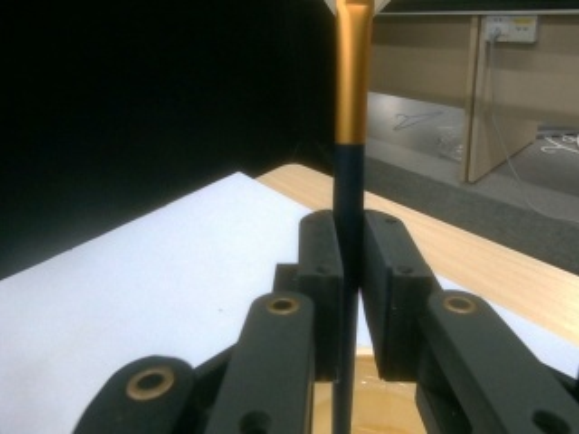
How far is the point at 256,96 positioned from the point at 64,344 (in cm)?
101.5

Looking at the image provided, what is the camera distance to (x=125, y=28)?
3.034 feet

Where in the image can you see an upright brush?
(348, 109)

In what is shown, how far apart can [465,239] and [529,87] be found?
4.203ft

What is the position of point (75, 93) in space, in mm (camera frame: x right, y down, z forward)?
(-471, -273, 888)

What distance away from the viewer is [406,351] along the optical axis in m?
0.08

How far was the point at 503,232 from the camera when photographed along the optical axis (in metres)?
1.49

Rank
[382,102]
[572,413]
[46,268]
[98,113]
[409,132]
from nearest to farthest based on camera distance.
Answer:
1. [572,413]
2. [46,268]
3. [98,113]
4. [409,132]
5. [382,102]

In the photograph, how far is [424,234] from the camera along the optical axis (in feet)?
1.45

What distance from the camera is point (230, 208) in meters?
0.52

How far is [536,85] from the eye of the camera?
136.6cm

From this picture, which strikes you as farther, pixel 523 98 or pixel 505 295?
pixel 523 98

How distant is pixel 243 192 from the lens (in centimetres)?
54.7

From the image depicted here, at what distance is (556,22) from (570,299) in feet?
4.28

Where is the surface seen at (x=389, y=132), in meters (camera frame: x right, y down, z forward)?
(0.633, -0.529, 2.442)

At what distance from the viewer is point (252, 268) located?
0.41 metres

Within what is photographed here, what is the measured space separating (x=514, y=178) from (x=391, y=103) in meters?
1.27

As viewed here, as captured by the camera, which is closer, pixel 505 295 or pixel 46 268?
pixel 505 295
